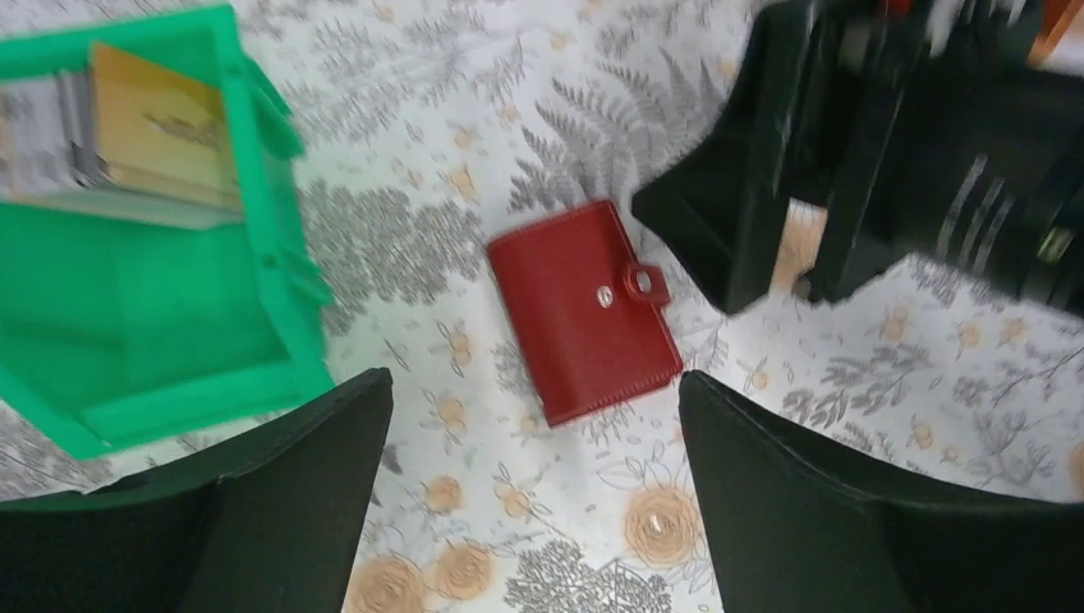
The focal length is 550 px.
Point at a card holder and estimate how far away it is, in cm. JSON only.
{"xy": [584, 296], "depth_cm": 29.0}
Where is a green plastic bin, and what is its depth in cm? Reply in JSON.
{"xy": [164, 337], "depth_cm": 29.0}
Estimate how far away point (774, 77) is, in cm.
14.6
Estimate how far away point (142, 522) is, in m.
0.057
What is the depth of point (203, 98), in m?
0.268
